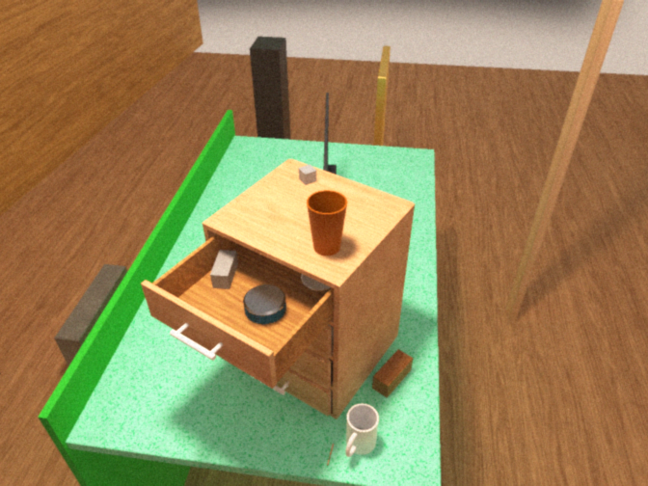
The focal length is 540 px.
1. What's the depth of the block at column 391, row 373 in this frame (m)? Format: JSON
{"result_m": 1.32}
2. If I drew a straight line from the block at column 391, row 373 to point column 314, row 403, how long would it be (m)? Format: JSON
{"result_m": 0.20}
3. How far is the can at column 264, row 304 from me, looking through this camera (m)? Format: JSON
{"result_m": 1.06}
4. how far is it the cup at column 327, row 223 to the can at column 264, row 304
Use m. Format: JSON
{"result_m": 0.21}
